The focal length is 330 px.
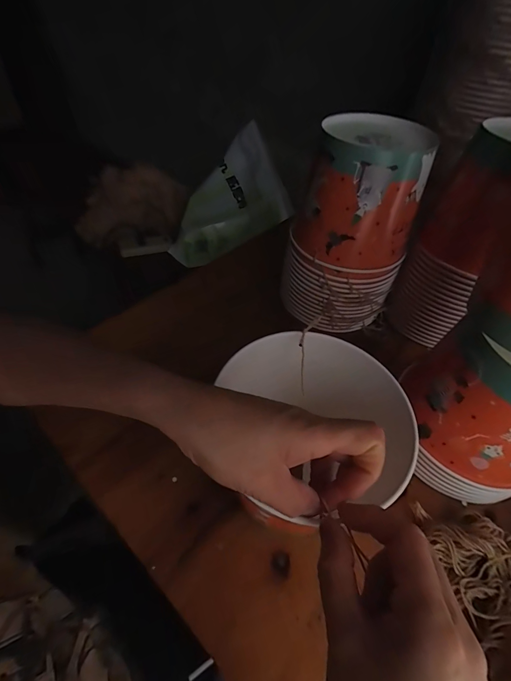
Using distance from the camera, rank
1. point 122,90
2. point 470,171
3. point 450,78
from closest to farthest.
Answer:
point 470,171 → point 450,78 → point 122,90

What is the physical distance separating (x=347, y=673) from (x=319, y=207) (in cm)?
38.7

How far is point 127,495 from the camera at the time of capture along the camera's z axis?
0.338 meters

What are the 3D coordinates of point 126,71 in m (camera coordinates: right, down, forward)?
(-0.265, -0.552, 0.673)

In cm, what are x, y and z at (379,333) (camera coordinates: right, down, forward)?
(19.0, -1.1, 50.2)

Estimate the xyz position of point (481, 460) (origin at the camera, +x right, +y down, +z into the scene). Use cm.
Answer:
(20.9, 11.1, 30.2)

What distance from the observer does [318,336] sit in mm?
309

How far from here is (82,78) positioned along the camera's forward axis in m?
0.705

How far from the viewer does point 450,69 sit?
1.527 feet

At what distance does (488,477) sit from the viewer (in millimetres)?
313

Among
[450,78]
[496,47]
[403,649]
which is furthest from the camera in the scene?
[450,78]

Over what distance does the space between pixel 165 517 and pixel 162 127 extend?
1071 millimetres

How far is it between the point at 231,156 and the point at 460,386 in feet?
2.418

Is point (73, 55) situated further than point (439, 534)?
Yes

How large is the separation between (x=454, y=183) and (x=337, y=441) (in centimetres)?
35.4

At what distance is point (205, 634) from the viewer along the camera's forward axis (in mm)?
274

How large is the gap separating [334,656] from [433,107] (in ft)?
2.141

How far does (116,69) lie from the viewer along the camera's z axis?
2.164 feet

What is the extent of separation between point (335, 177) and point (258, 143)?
19.96 inches

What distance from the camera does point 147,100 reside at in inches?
32.13

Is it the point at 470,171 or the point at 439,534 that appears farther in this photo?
the point at 470,171

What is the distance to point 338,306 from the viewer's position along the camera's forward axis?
45.5 cm

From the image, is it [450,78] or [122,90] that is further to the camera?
[122,90]
